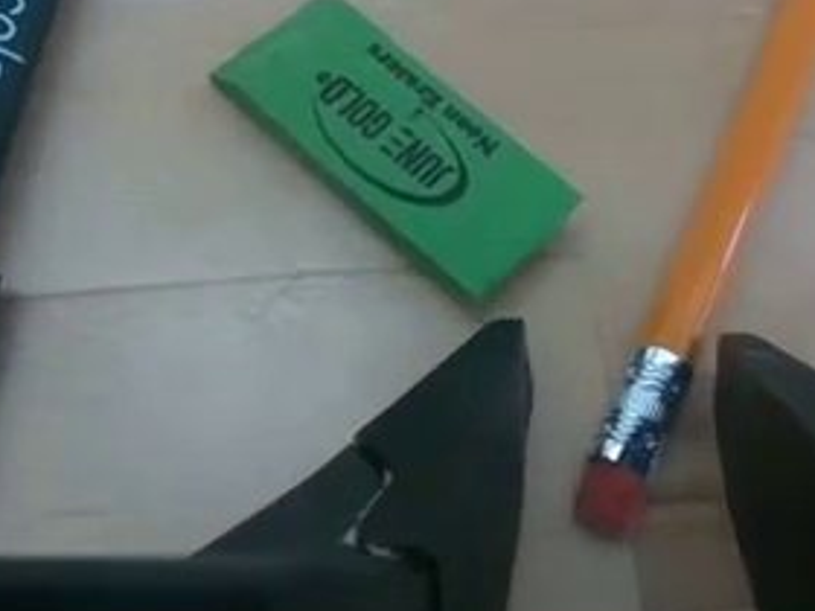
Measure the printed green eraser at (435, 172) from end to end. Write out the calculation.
True size ≈ 3.9 cm
Edge pixels: (272, 30), (533, 257)
Apparent size = √((533 - 272)² + (257 - 30)²) = 346 px
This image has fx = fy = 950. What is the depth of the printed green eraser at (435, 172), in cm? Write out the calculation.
Depth = focal length × true size / apparent size = 950 × 3.9 / 346 = 10.7 cm
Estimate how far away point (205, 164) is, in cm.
10.5
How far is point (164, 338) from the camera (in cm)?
9.7
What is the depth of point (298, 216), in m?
0.104
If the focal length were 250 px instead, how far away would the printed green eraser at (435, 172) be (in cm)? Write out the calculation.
Depth = focal length × true size / apparent size = 250 × 3.9 / 346 = 2.8 cm
